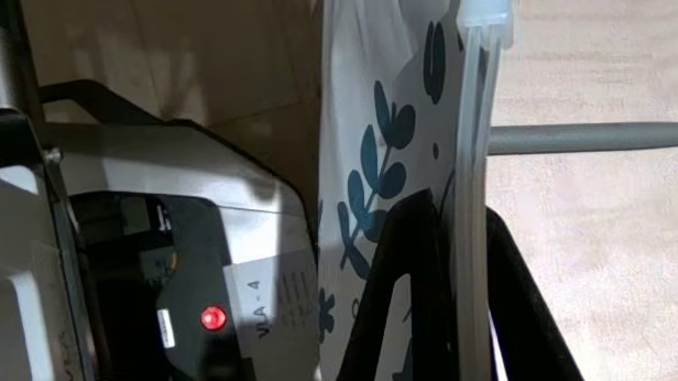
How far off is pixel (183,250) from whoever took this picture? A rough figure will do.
82 centimetres
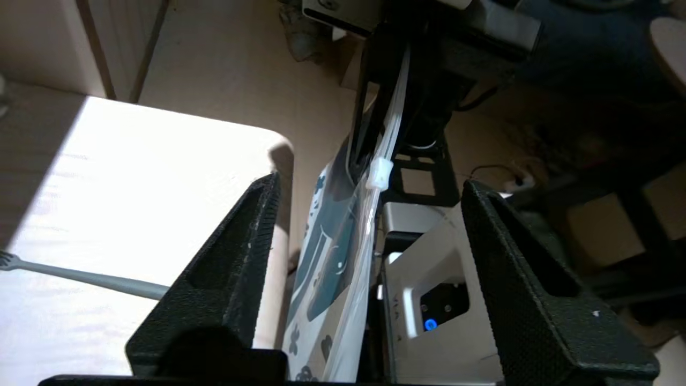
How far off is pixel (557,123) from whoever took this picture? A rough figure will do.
182 centimetres
